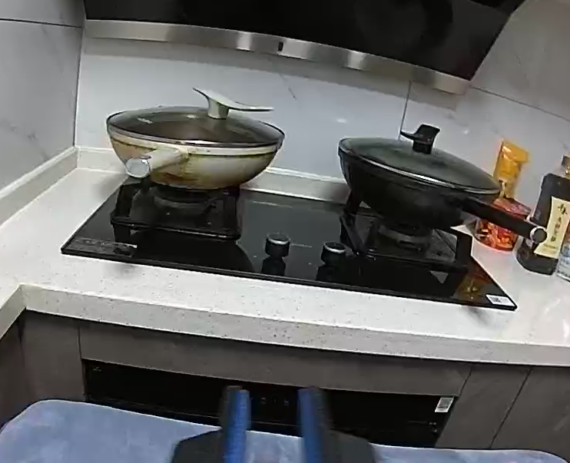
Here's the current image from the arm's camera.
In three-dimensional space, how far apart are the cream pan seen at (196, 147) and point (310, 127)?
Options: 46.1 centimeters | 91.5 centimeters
46.1 centimeters
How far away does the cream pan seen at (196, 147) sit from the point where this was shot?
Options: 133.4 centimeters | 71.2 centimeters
71.2 centimeters
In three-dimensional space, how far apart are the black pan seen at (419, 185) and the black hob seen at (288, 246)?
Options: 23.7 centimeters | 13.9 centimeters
23.7 centimeters
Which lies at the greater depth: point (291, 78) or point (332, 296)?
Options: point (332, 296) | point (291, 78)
point (291, 78)
